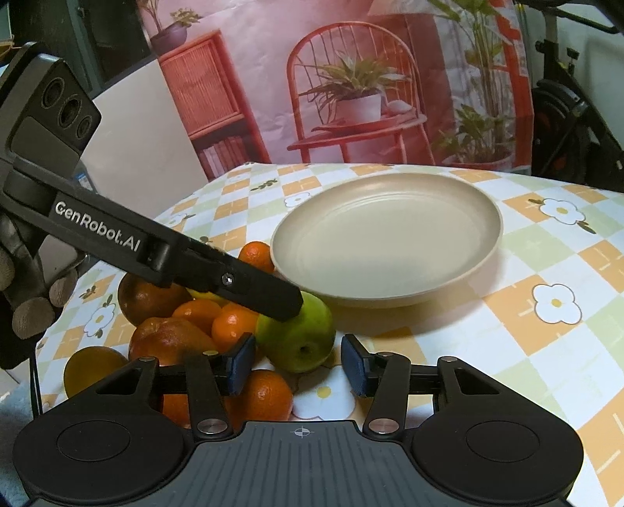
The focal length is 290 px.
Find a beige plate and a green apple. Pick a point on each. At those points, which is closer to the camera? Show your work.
Beige plate: at (384, 240), depth: about 24.1 cm
Green apple: at (300, 344), depth: about 14.3 cm
Depths: 14.3 < 24.1
Answer: green apple
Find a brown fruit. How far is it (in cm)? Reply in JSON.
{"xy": [141, 300], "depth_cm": 19.3}
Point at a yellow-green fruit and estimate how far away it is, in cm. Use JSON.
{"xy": [89, 365], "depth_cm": 15.0}
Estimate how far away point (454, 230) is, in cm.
22.0
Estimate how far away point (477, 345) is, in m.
0.140
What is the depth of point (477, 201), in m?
0.217
